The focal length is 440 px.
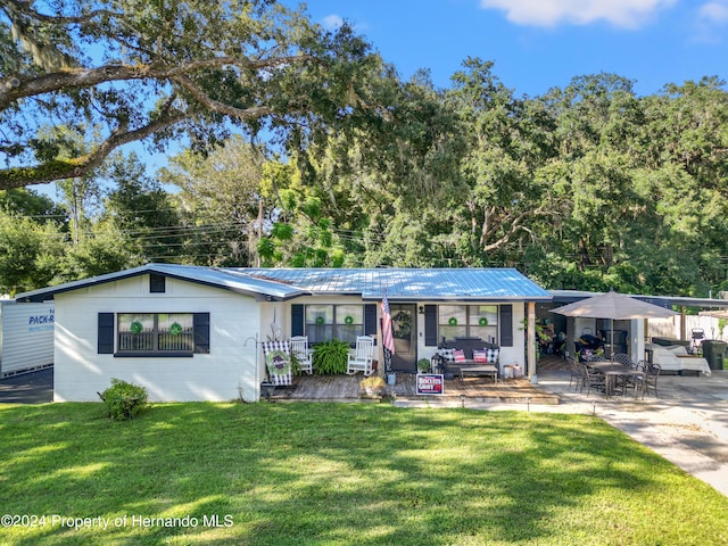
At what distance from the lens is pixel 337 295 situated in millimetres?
12617

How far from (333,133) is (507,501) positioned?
31.5 feet

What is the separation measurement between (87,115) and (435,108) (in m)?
9.52

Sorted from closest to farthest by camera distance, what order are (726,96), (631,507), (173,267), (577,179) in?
(631,507) → (173,267) → (577,179) → (726,96)

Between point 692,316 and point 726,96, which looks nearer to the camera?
point 692,316

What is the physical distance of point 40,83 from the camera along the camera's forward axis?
980 cm

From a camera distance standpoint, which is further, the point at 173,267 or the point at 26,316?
the point at 26,316

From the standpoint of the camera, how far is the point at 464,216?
22766mm

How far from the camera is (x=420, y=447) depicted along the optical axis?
7020 mm

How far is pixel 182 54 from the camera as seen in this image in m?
10.2

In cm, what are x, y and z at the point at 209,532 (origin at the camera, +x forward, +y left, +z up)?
(459, 160, -270)

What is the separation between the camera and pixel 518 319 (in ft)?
40.8

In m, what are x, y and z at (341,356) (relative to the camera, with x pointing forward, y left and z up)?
(12.48, 0.63, -2.36)

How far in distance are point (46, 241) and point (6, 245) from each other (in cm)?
140

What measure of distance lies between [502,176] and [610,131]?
9562 millimetres

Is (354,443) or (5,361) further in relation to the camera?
(5,361)

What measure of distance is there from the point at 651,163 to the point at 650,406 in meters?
22.5

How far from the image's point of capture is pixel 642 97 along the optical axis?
1088 inches

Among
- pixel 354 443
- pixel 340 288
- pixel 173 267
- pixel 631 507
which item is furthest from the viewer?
pixel 340 288

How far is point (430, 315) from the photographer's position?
12578mm

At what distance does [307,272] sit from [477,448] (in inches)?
388

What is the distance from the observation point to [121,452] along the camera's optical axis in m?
6.83

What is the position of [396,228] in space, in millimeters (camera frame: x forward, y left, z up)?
(23781, -1743, 2416)
